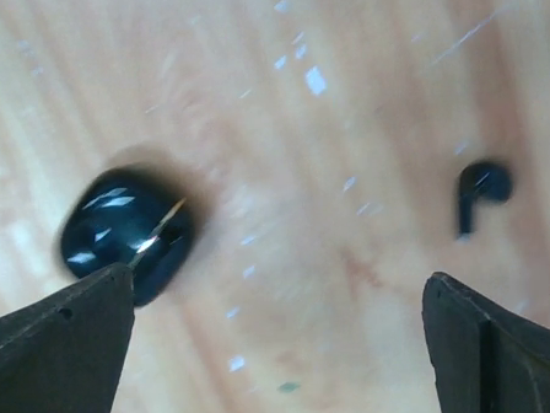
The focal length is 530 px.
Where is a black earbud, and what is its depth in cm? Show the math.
Pixel: (485, 180)
Opposite edges: (458, 198), (508, 198)
Size in pixels = 508 − 458 = 50 px
Physical size ≈ 1.6 cm
Depth = focal length × physical size / size in pixels = 530 × 1.6 / 50 = 17.0 cm
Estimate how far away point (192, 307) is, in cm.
22.1
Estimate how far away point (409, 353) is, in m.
0.218
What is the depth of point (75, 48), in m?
0.183
